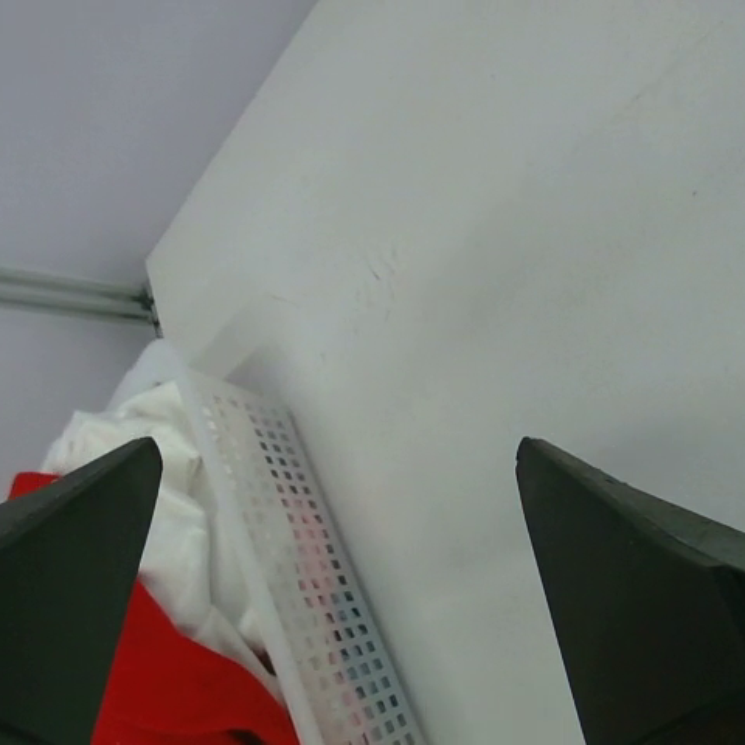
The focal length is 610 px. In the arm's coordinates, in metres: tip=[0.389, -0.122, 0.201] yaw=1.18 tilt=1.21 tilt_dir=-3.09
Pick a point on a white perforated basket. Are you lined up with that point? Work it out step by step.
White perforated basket: pixel (340, 683)
Going straight down, the gripper lands at: (644, 454)
Gap right in the image ≈ -0.138 m
Gap up in the image ≈ -0.120 m
Image right, in the arm's axes = (cos(yaw), sin(yaw)) = (cos(1.18), sin(1.18)) = (0.381, 0.925)
Image up, in the arm's axes = (-sin(yaw), cos(yaw)) = (-0.925, 0.381)
Move = gap right × image right + gap up × image up = -0.138 × (0.381, 0.925) + (-0.120) × (-0.925, 0.381) = (0.058, -0.173) m
Target = tip + move = (0.389, -0.122) + (0.058, -0.173) = (0.447, -0.295) m
Distance to move = √(0.058² + (-0.173)²) = 0.182 m
Lined up (within 0.02 m)? 0.182 ≥ 0.02, so no
